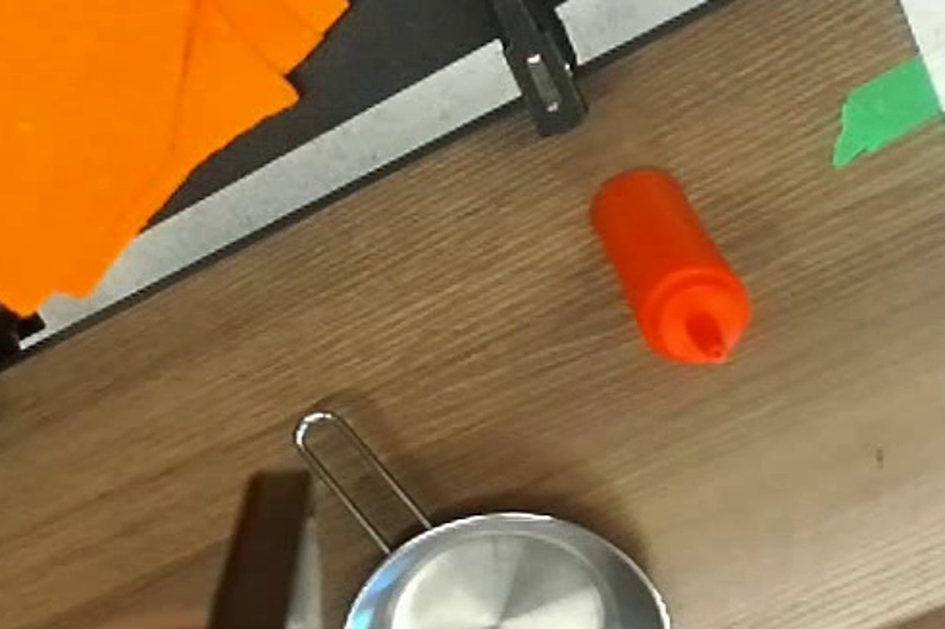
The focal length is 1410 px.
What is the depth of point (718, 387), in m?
0.558
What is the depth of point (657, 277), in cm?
44.5
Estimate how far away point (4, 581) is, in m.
0.591
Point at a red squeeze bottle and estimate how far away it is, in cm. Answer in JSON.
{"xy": [678, 281], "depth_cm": 44.1}
